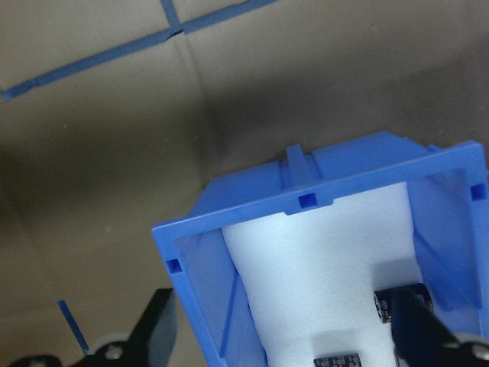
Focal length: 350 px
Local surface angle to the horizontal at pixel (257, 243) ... 5°
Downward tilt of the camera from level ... 73°
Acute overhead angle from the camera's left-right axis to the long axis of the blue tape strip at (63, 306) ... 71°
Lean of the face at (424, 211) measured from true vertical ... 1°
